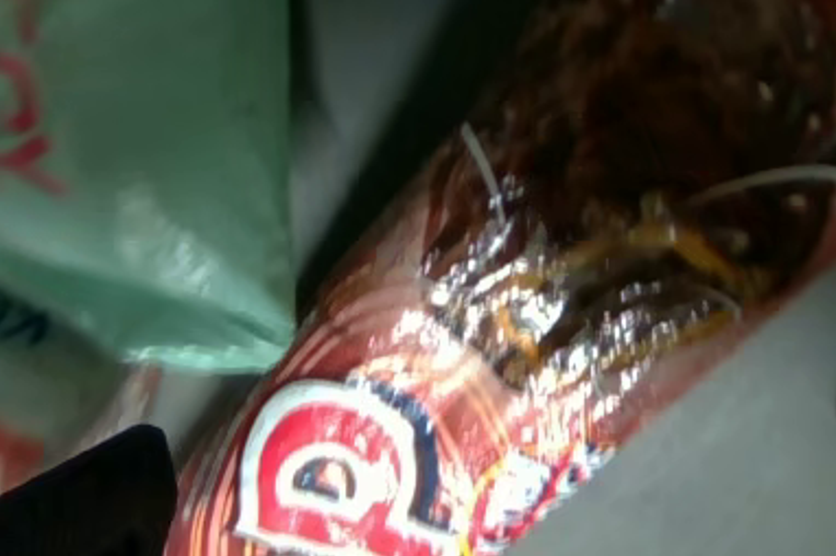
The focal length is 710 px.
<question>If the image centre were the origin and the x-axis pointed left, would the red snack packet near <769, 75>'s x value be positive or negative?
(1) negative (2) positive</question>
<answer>(1) negative</answer>
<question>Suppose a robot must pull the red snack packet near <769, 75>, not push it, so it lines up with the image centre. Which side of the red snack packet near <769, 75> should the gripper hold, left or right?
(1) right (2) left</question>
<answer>(2) left</answer>
